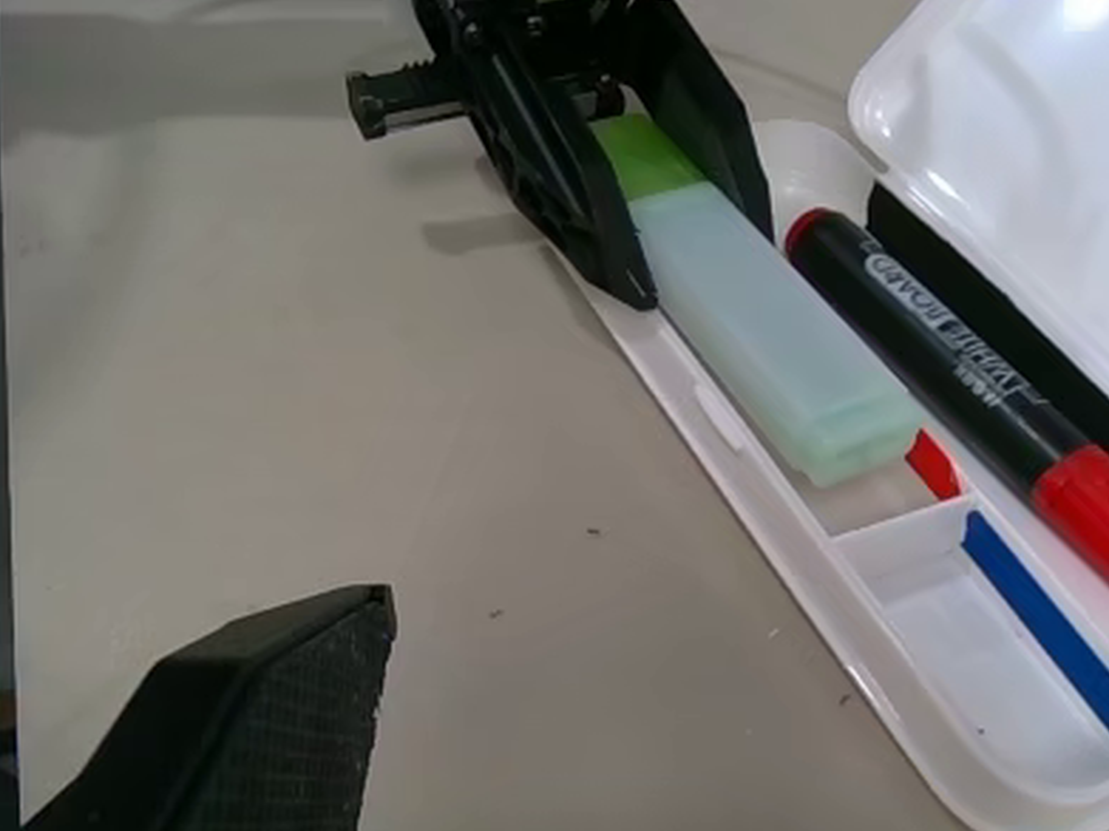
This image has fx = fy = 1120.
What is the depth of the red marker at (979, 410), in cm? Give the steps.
True span ≈ 1.9 cm
Endpoints: (959, 431), (1016, 372)
Span in the image = √((1016 - 959)² + (431 - 372)²) = 82 px
Depth = focal length · true span / span in the image = 1120 · 1.9 / 82 = 26.0 cm
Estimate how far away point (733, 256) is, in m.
0.258
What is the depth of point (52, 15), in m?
0.334
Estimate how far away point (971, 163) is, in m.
0.283
